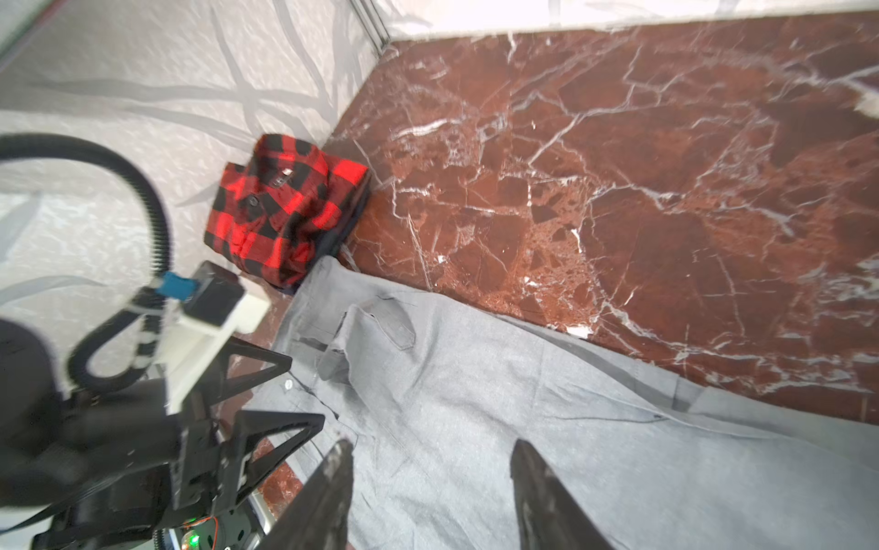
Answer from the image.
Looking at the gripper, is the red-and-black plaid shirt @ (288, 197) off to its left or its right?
left

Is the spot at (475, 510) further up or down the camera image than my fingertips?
down

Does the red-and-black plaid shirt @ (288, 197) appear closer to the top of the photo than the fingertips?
yes

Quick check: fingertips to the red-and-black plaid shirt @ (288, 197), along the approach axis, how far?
~39.0 centimeters

